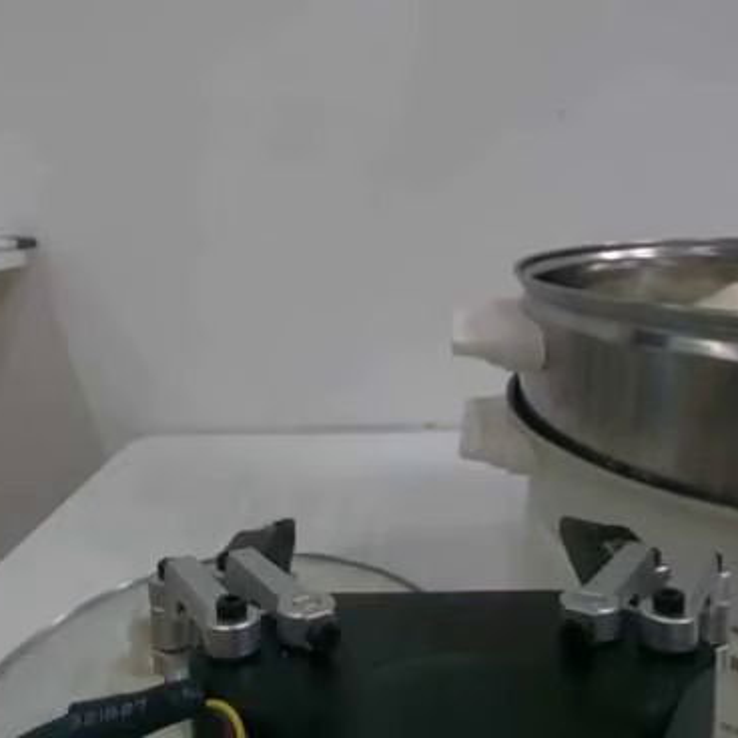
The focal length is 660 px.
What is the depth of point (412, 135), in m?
0.642
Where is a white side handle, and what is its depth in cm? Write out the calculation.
Location: (498, 337)
Edges: (452, 334), (542, 334)
Span in the image = 542 − 452 = 90 px
True span ≈ 4.4 cm
Depth = focal length × true span ÷ span in the image = 660 × 4.4 ÷ 90 = 32.3 cm
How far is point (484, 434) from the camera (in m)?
0.363
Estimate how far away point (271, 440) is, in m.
0.711
